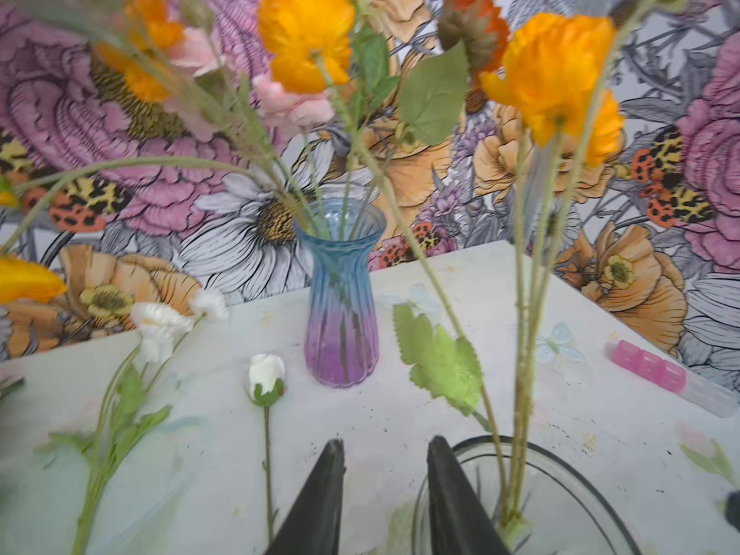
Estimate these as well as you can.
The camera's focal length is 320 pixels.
the orange blooms near [555, 74] lateral position vs fingertips:
7.7cm right
the orange blooms near [555, 74] above/below tool axis (wrist cam):
9.8cm up
